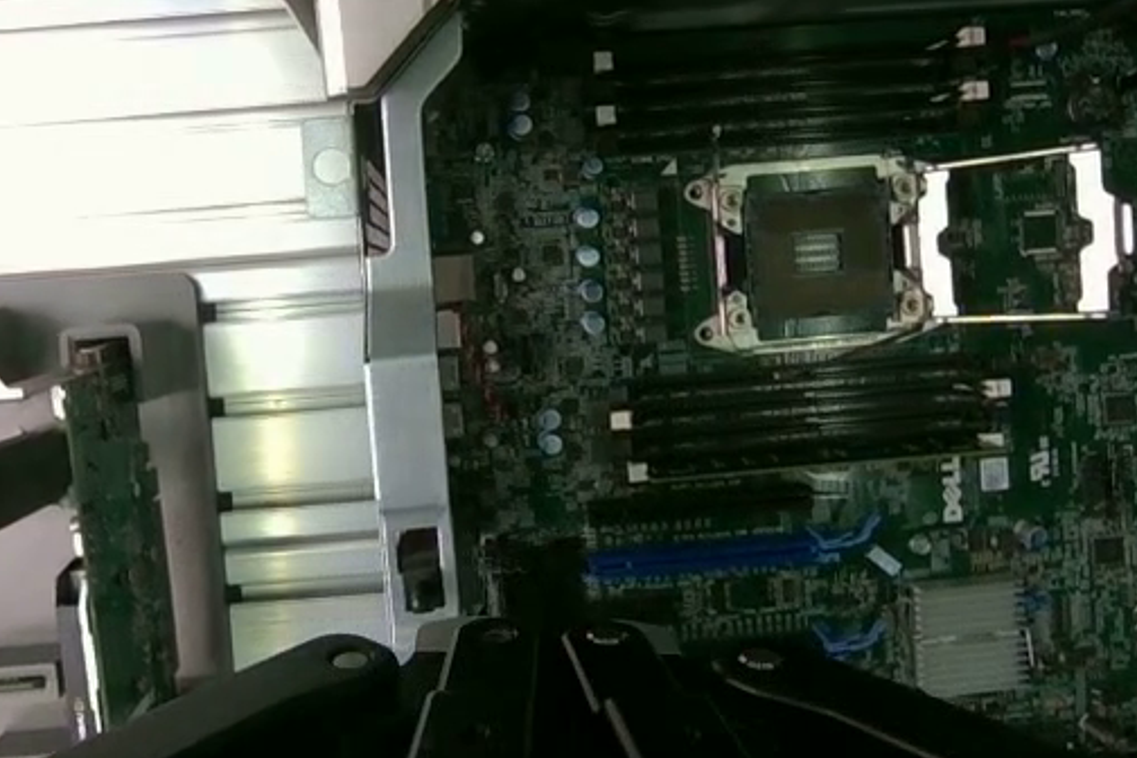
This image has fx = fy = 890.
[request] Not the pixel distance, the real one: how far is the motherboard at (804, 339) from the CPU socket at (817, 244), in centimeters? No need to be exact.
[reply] 4 cm
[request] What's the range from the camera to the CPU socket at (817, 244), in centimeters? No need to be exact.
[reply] 35 cm
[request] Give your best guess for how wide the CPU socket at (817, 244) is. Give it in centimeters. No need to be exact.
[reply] 8 cm
